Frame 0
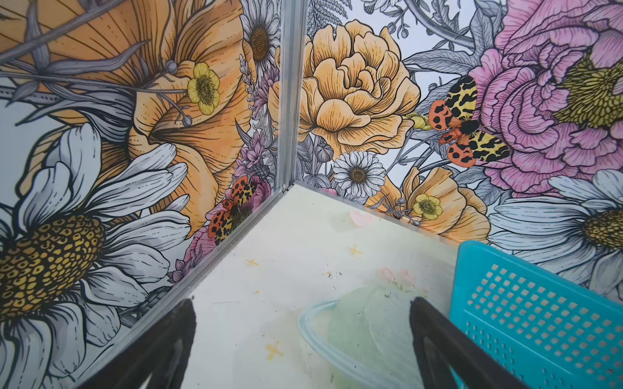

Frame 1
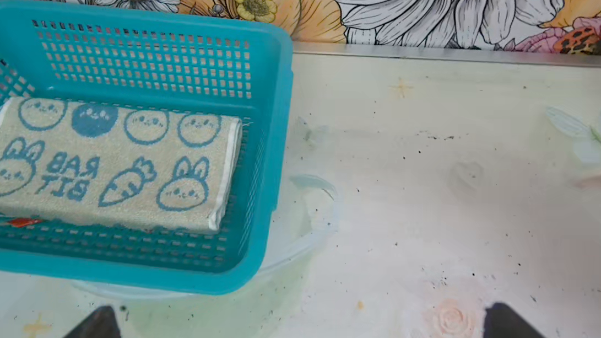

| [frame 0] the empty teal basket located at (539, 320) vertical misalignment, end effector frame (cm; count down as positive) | 20.2 |
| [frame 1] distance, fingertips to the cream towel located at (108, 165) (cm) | 35.0 |
